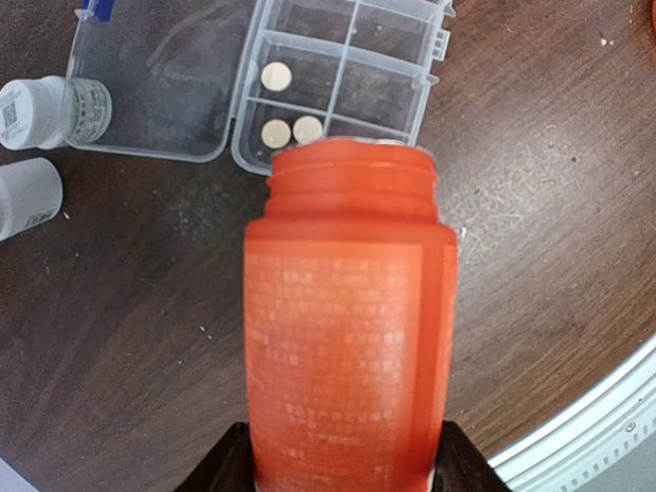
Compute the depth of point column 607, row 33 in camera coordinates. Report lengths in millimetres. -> Roughly 115 millimetres
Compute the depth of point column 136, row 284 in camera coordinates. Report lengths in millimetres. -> Roughly 161 millimetres
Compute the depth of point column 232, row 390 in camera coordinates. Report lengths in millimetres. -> Roughly 180 millimetres
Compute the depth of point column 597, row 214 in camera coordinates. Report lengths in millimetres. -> Roughly 144 millimetres
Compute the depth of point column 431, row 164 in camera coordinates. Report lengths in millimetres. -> Roughly 77 millimetres
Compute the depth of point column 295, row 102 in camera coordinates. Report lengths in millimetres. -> Roughly 134 millimetres
